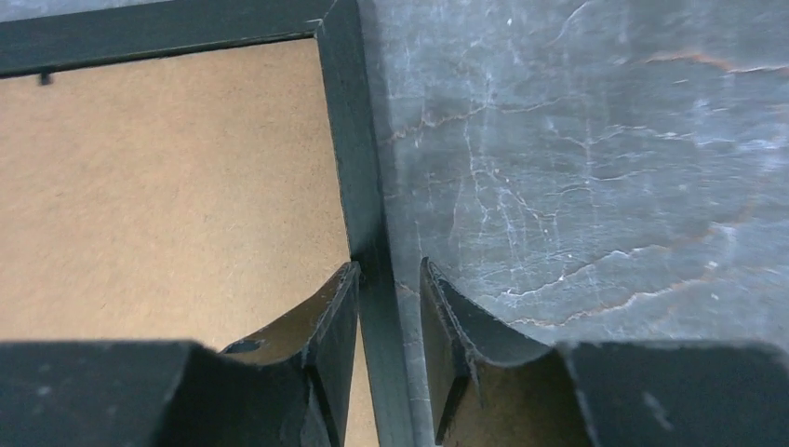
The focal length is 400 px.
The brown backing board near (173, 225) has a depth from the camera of 0.163 meters.
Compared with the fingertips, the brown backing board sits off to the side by 0.087 meters to the left.
